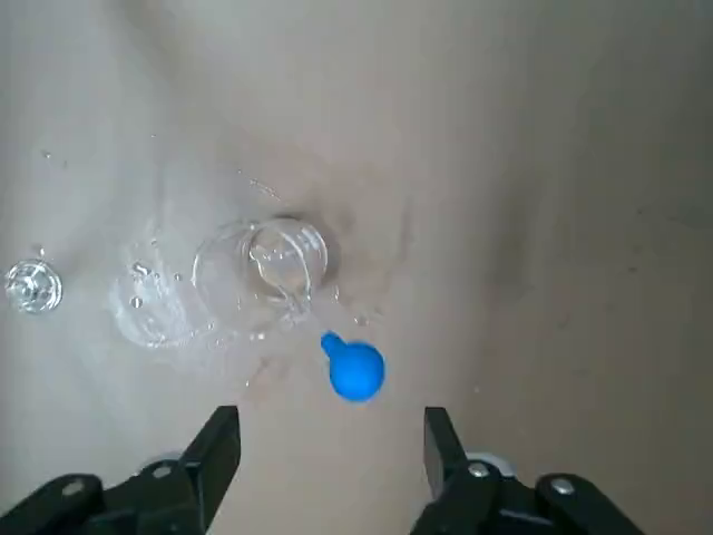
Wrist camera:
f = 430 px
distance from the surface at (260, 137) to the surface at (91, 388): 13.3 inches.
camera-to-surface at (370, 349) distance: 10.3 inches.
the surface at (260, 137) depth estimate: 16.9 inches.
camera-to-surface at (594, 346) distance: 17.4 inches.
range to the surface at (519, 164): 16.5 inches.
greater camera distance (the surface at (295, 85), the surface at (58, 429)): The surface at (58, 429).
